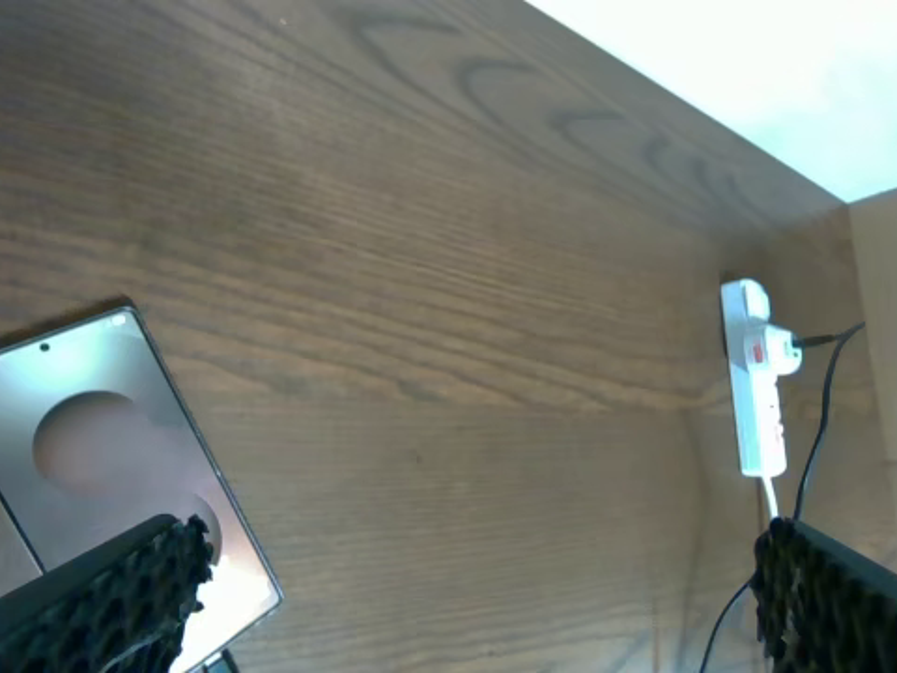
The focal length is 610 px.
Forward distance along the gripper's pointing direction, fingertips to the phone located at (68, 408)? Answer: Still 14.6 cm.
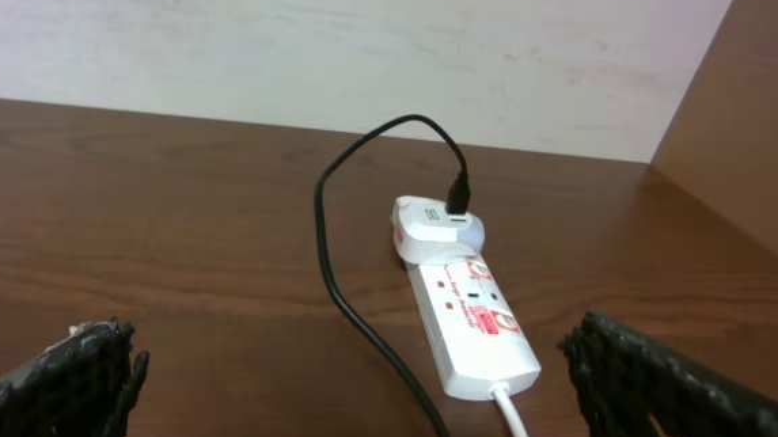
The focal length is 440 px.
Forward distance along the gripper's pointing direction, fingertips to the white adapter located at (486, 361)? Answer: Still 13.4 cm.
